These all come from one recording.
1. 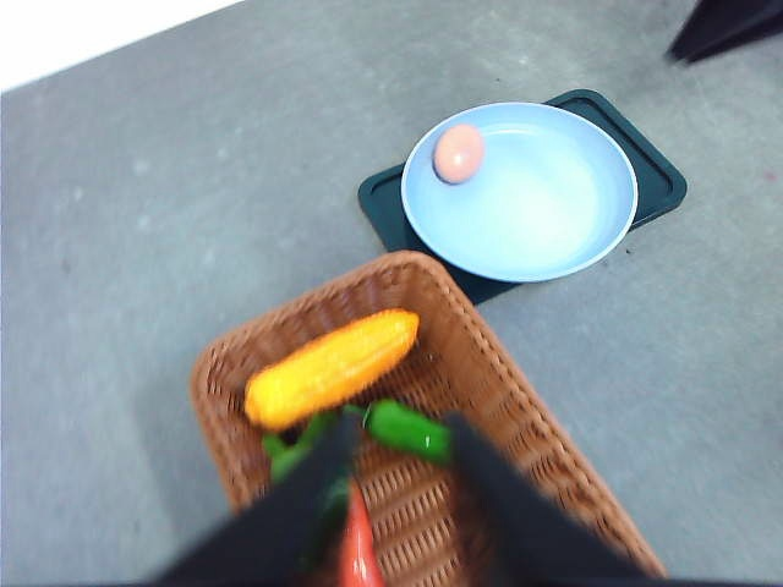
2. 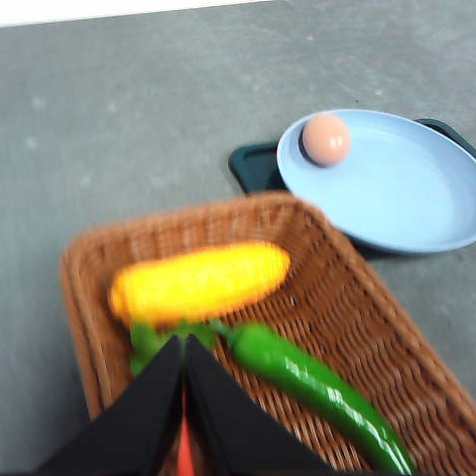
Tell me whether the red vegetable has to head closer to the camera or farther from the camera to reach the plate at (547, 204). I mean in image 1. farther
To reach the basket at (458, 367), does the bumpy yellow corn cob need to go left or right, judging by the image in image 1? right
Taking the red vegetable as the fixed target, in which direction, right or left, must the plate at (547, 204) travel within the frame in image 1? left
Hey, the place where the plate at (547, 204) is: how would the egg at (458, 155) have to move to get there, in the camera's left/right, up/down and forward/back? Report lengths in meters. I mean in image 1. right: 0.083 m, down: 0.043 m and forward: 0.008 m
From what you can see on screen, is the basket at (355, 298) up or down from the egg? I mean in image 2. down
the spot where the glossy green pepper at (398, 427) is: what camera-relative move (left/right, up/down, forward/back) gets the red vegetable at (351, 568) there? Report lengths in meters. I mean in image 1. right: 0.027 m, up: 0.073 m and forward: 0.043 m
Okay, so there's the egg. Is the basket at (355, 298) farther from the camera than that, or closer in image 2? closer
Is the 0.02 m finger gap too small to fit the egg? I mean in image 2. yes
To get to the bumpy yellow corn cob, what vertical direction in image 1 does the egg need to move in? down
